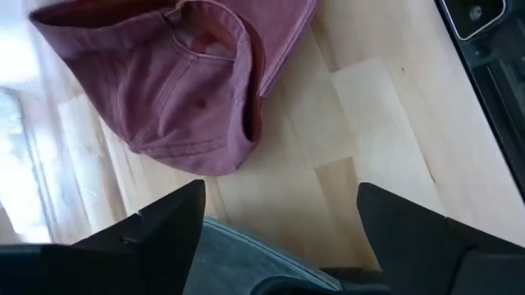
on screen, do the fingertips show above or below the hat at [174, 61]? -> below
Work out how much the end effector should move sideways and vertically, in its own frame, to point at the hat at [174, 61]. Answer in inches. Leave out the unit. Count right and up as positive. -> -3.8, 1.9
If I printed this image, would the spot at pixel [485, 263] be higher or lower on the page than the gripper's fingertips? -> lower
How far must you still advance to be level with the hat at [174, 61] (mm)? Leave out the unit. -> 166
